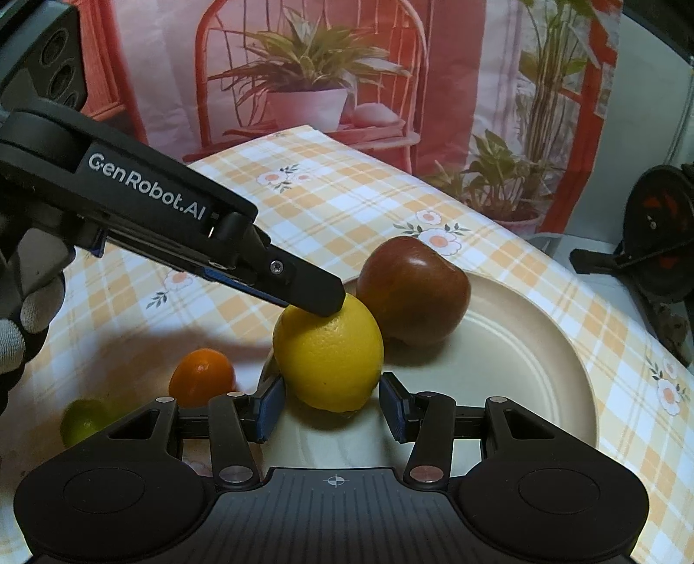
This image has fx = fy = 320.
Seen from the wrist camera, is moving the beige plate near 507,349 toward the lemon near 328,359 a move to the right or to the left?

left

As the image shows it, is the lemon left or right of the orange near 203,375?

right

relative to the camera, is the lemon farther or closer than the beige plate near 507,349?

closer

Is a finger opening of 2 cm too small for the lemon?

yep

